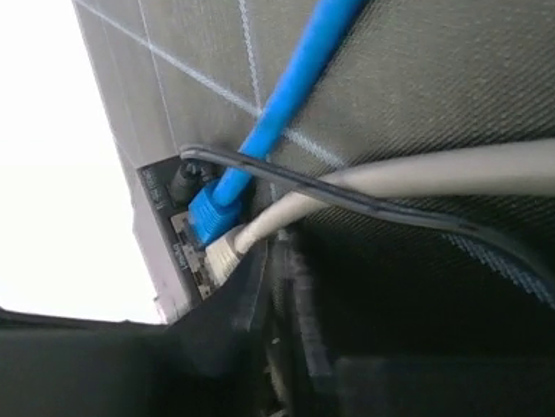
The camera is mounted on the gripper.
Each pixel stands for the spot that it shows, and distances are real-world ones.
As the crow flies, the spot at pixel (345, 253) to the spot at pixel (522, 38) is 66 mm.
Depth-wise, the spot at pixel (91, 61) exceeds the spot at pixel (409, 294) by 307 mm.
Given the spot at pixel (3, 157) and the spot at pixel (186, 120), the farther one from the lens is the spot at pixel (3, 157).
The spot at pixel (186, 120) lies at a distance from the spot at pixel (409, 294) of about 133 mm.
